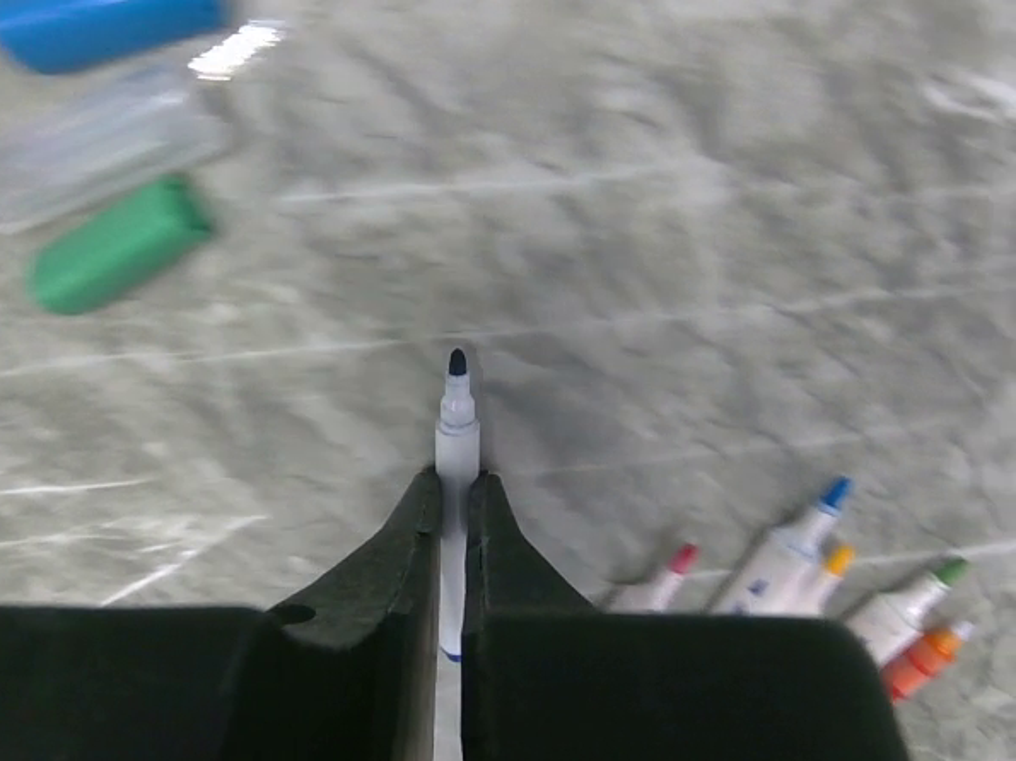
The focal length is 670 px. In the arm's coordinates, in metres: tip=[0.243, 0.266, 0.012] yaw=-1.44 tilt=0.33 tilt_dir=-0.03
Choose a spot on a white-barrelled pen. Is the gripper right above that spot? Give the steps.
White-barrelled pen: at (456, 427)
Where the gripper would land: (458, 484)
Offset right in the picture ≈ -0.001 m
Offset up in the picture ≈ 0.018 m
Picture right, in the arm's axes = (cos(yaw), sin(yaw)) = (cos(-1.44), sin(-1.44)) = (0.130, -0.991)
Picture up, in the arm's axes = (-sin(yaw), cos(yaw)) = (0.991, 0.130)
Move = offset right × picture right + offset up × picture up = -0.001 × (0.130, -0.991) + 0.018 × (0.991, 0.130) = (0.018, 0.003) m
New position = tip + move = (0.243, 0.266) + (0.018, 0.003) = (0.261, 0.269) m
Distance to move = √(0.018² + 0.003²) = 0.018 m
Lined up (within 0.02 m)? 0.018 < 0.02, so yes
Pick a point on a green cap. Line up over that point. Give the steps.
Green cap: at (145, 231)
Where the gripper would land: (458, 484)
Offset right in the picture ≈ -0.049 m
Offset up in the picture ≈ 0.062 m
Picture right, in the arm's axes = (cos(yaw), sin(yaw)) = (cos(-1.44), sin(-1.44)) = (0.130, -0.991)
Picture up, in the arm's axes = (-sin(yaw), cos(yaw)) = (0.991, 0.130)
Move = offset right × picture right + offset up × picture up = -0.049 × (0.130, -0.991) + 0.062 × (0.991, 0.130) = (0.055, 0.057) m
New position = tip + move = (0.243, 0.266) + (0.055, 0.057) = (0.298, 0.323) m
Distance to move = √(0.055² + 0.057²) = 0.079 m
Already lined up (within 0.02 m)? 0.079 ≥ 0.02, so no
